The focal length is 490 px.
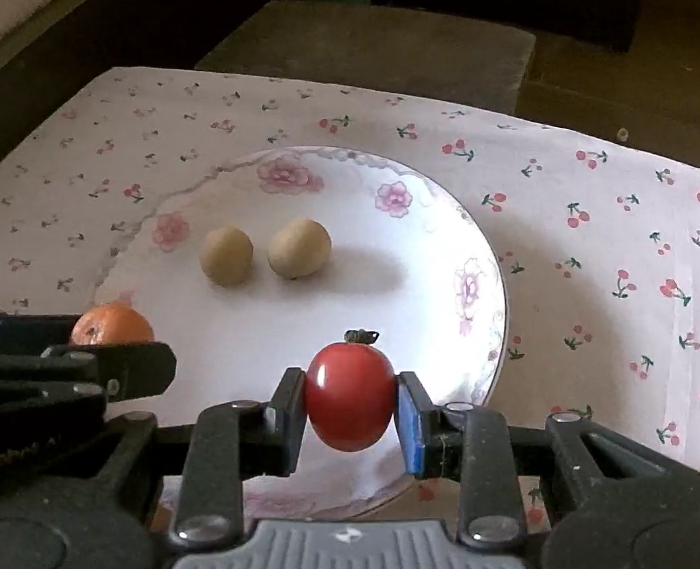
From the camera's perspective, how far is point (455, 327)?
0.203m

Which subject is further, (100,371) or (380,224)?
(380,224)

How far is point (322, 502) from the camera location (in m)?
0.158

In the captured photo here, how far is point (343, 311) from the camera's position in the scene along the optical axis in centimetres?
22.5

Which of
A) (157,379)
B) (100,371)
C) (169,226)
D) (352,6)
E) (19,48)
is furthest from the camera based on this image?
(352,6)

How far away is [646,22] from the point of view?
0.865 meters

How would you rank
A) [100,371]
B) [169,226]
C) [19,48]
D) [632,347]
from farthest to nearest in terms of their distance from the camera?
1. [19,48]
2. [169,226]
3. [632,347]
4. [100,371]

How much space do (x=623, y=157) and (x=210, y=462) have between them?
28.4 cm

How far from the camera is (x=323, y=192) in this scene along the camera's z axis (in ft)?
0.830

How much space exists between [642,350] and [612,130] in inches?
24.89

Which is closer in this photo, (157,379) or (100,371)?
(100,371)

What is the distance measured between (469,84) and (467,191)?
4.97 inches

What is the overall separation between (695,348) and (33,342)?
0.935ft

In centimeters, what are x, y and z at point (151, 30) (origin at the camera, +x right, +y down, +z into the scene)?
(-21.8, -27.7, 45.8)

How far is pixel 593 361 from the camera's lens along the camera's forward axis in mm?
202

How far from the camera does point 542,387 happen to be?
20.0 cm

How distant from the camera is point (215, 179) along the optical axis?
0.249m

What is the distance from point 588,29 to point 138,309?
3.087 feet

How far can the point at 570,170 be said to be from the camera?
26.1cm

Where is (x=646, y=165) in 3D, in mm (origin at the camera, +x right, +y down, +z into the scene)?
(180, -70, 254)

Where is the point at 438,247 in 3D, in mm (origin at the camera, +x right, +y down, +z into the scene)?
(40, -17, 223)

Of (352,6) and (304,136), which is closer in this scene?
(304,136)

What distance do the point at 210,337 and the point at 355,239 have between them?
0.085 m
